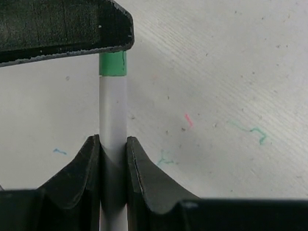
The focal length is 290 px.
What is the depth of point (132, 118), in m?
0.289
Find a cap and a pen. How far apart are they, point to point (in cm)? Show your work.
Cap: pixel (114, 64), depth: about 12.4 cm
Pen: pixel (112, 109), depth: about 12.4 cm
Difference in the image plane: about 1.9 cm
Depth difference = 12.4 - 12.4 = 0.0 cm
Total distance = sqrt(difference in the image plane^2 + depth difference^2) = sqrt(1.9^2 + 0.0^2) = 1.9 cm
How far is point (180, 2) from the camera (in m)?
0.285
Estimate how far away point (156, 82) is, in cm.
28.5
